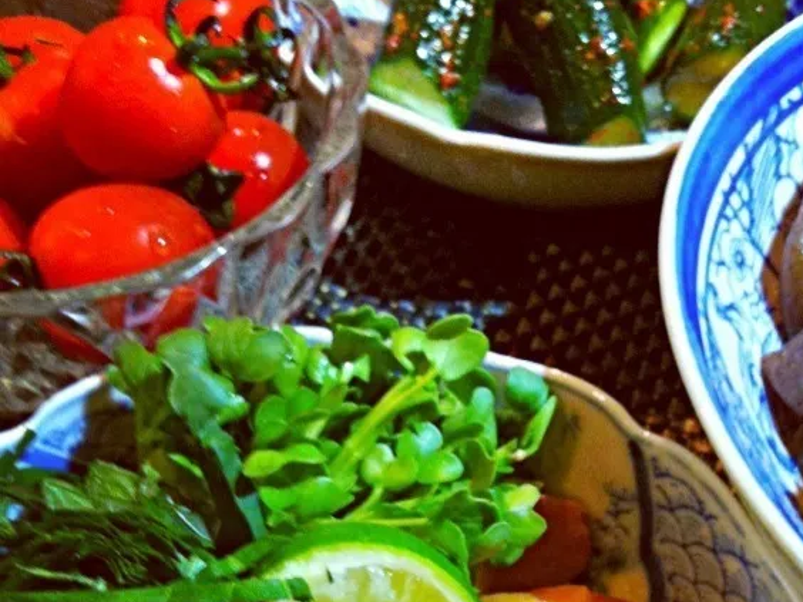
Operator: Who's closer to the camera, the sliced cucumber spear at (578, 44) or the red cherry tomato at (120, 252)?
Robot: the red cherry tomato
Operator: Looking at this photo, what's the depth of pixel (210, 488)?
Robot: 24.1 cm
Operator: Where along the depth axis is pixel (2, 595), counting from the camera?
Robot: 22.8 cm
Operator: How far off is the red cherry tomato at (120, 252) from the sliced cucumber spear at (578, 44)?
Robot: 10.9 cm
